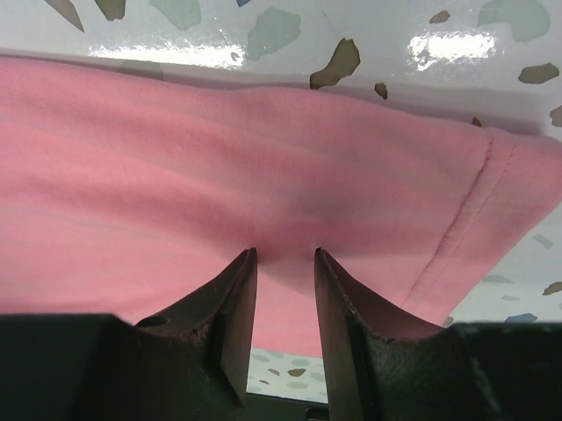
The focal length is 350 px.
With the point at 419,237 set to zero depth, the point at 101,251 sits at five centimetres.
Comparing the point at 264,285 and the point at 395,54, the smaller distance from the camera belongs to the point at 395,54.
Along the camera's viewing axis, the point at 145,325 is seven centimetres out.
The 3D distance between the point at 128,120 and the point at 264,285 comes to ten centimetres.
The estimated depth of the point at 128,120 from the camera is thirteen centimetres.
